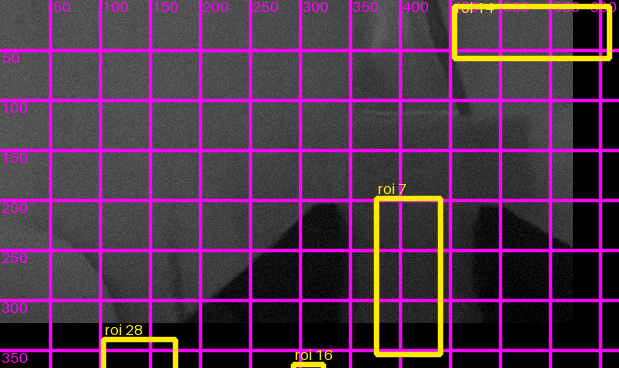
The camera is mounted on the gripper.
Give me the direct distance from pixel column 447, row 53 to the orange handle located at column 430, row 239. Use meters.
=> About 0.032 metres.
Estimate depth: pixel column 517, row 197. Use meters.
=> About 0.099 metres.
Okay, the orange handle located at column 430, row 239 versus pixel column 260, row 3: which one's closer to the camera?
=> The orange handle located at column 430, row 239.
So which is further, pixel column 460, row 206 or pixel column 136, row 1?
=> Pixel column 136, row 1.
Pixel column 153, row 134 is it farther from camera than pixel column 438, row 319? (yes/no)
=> Yes.
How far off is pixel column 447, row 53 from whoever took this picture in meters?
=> About 0.111 metres.
